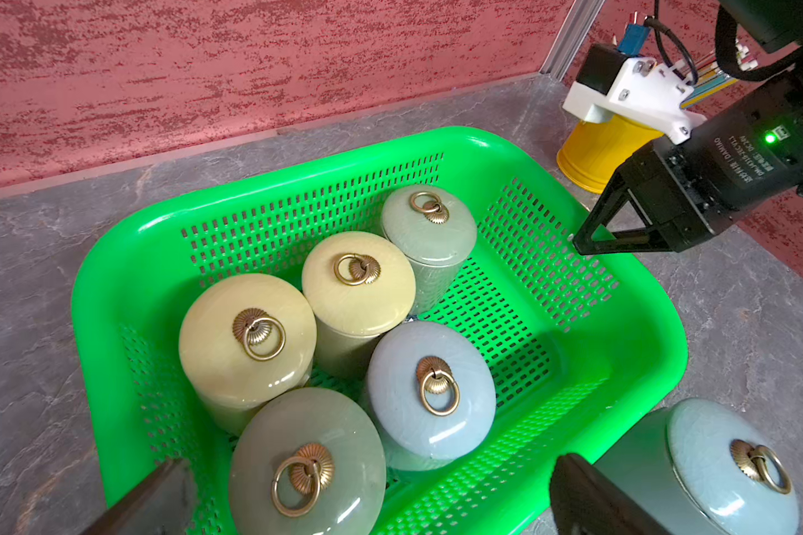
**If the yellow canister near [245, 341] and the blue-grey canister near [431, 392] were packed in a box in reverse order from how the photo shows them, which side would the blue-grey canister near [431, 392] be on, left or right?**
Left.

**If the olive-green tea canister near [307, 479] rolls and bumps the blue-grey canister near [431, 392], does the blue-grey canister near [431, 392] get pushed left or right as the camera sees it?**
Right.

